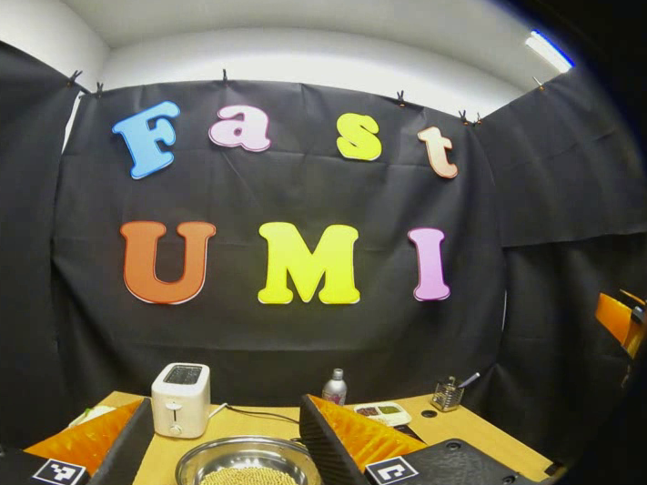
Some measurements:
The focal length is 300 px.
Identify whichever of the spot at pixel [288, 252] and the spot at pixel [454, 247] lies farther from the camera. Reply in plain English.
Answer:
That would be the spot at pixel [454, 247].
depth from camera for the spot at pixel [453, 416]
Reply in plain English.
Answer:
Around 63.8 centimetres.
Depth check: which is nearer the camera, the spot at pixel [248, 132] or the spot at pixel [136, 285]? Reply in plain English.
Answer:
The spot at pixel [136, 285] sits closer.
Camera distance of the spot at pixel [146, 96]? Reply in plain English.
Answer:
Depth: 83.1 centimetres.
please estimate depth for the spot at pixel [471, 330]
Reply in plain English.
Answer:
The spot at pixel [471, 330] sits about 104.6 centimetres away.
